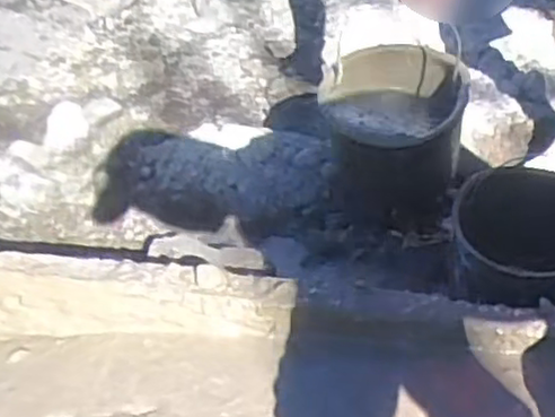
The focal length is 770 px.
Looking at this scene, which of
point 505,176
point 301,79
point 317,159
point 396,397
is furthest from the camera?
point 301,79

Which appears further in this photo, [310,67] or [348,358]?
[310,67]

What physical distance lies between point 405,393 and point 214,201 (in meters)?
0.68

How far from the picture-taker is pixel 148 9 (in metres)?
2.33

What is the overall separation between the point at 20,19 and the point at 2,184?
70.5 centimetres

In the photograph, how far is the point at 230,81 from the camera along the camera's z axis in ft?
6.46

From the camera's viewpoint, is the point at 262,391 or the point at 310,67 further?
the point at 310,67

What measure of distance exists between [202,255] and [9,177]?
1.802ft

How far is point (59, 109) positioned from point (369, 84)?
2.514ft

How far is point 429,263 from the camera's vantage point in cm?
133.3

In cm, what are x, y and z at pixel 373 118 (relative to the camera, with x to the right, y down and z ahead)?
(14.7, -13.7, 116.8)

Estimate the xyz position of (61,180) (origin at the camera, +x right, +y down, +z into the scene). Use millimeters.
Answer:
(-409, -54, 1620)

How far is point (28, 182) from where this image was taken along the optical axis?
5.117ft

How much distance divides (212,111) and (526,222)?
917 millimetres

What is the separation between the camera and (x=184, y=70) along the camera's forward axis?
6.615ft

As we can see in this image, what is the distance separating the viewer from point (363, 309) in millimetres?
923

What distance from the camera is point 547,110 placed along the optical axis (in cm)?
180.7

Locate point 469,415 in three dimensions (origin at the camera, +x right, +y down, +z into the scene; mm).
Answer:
(220, 239, 860)

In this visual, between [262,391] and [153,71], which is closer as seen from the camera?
[262,391]

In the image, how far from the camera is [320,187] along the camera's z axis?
146.9cm

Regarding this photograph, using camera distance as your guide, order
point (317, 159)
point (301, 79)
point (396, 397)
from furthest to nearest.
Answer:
point (301, 79) > point (317, 159) > point (396, 397)

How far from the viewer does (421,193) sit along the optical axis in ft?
4.29

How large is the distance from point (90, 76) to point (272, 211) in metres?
0.74
